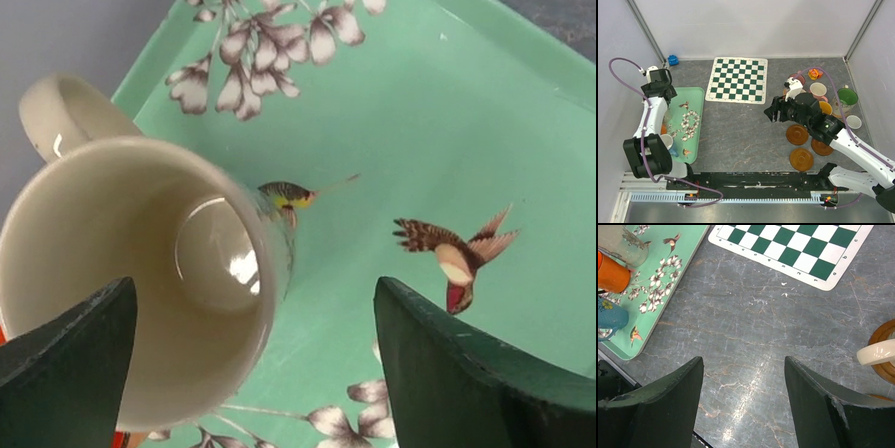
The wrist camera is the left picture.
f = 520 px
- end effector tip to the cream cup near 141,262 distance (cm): 11.3
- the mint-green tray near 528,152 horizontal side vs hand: right
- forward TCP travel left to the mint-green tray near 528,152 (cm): 11.9
